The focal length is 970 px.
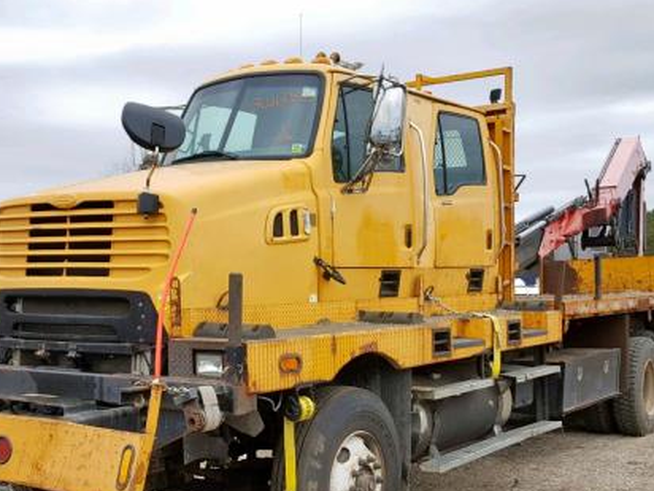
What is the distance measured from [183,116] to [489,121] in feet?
9.47

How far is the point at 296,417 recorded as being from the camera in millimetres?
5191

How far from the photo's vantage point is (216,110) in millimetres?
6741

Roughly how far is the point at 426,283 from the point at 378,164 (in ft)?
3.71

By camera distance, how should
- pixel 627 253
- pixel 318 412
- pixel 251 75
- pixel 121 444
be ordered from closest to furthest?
1. pixel 121 444
2. pixel 318 412
3. pixel 251 75
4. pixel 627 253

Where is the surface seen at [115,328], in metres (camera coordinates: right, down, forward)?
(-1.18, 0.46, 5.35)

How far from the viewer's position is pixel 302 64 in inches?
259

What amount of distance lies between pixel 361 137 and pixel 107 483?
3.08 m

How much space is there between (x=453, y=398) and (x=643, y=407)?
423 cm

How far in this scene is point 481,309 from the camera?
7.97 metres

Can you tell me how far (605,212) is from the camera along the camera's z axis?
1196cm

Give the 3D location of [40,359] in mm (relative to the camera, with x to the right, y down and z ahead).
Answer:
(-1722, 685, 5742)

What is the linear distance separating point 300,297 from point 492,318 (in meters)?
1.83

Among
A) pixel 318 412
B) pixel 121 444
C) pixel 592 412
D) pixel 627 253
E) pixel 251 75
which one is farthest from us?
pixel 627 253

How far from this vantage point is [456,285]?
7.62 meters

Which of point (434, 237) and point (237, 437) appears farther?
point (434, 237)

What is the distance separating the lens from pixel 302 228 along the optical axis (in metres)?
5.99

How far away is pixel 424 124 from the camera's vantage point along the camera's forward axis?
287 inches

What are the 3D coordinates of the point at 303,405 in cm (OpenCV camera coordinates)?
(-12, 86, 518)

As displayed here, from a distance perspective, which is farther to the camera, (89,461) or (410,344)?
(410,344)

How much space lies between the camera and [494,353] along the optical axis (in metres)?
7.24

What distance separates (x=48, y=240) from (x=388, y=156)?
7.36ft
